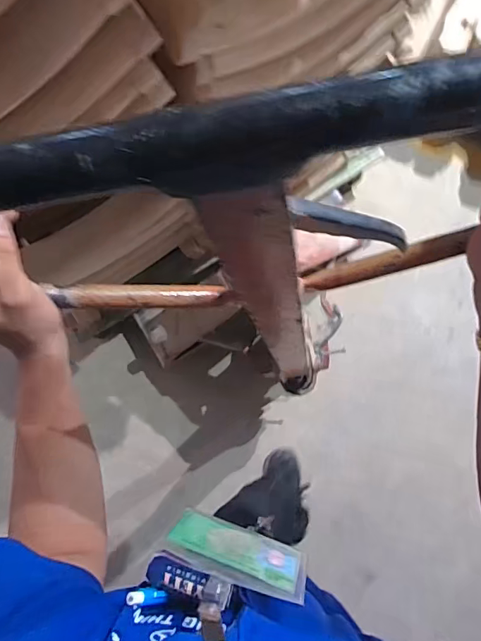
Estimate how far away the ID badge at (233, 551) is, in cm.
32.4
